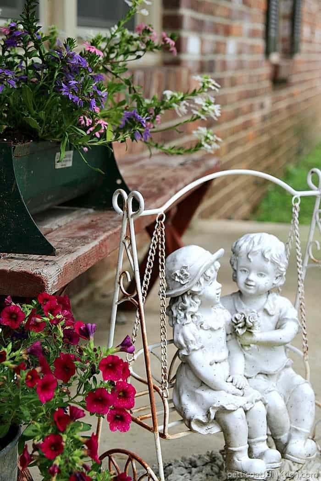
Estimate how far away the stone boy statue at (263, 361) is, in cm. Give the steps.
Edge pixels: (244, 234), (289, 460)
Physical span ≈ 32.0 cm
Span in pixels = √((289 - 244)² + (460 - 234)²) = 230 px
Focal length ≈ 1180 px
Distance = focal length · physical span / span in pixels = 1180 · 32.0 / 230 = 164.2 cm
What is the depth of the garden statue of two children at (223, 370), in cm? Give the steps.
Edge pixels: (221, 248), (237, 472)
Physical span ≈ 30.7 cm
Span in pixels = √((237 - 221)² + (472 - 248)²) = 225 px
Distance = focal length · physical span / span in pixels = 1180 · 30.7 / 225 = 161.0 cm
